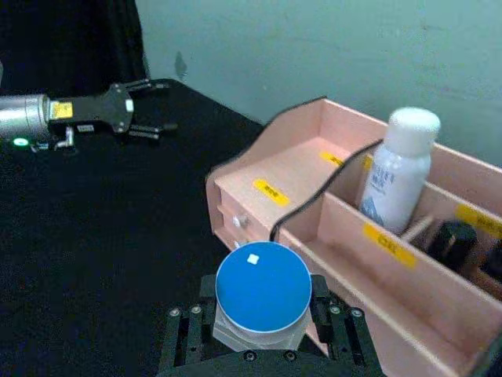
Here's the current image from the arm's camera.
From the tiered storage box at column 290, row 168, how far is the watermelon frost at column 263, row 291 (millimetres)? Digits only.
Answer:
239
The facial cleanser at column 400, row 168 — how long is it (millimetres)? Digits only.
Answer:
100
